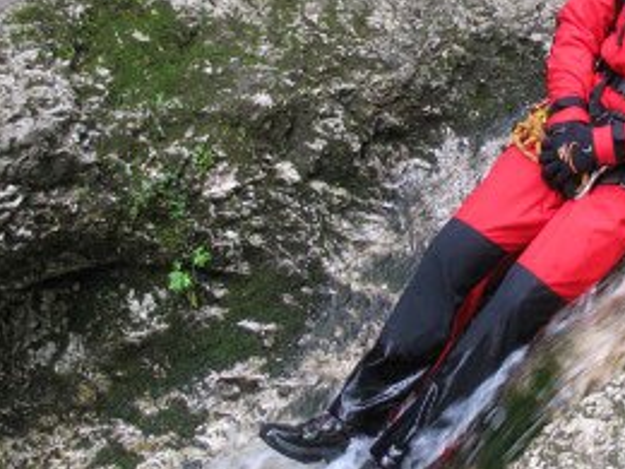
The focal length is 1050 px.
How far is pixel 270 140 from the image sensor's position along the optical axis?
4.85 m

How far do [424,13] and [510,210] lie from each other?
5.12 feet

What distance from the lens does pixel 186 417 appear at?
4.78 m

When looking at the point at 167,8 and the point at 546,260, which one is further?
the point at 167,8

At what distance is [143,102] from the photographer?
4.73 meters

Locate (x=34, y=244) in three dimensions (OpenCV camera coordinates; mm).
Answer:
(-1132, 33, 4551)

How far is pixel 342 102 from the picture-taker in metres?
4.95

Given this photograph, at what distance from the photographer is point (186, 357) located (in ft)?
16.0

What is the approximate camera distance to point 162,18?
4959mm

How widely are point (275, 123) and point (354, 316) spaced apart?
962 mm

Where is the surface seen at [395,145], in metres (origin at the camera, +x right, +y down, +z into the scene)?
(0.40, -0.43, 5.06)

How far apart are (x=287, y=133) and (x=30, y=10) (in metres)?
1.24

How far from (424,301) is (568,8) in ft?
4.52

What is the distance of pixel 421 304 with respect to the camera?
4027 millimetres

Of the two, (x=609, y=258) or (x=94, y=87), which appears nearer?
(x=609, y=258)

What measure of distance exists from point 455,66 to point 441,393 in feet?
5.92

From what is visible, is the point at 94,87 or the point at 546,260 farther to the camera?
the point at 94,87

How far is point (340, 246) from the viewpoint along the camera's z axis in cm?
498

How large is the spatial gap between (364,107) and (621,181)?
149 cm

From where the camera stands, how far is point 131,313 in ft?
16.0

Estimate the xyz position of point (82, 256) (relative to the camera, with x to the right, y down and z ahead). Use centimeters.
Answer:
(-98, 9, 474)
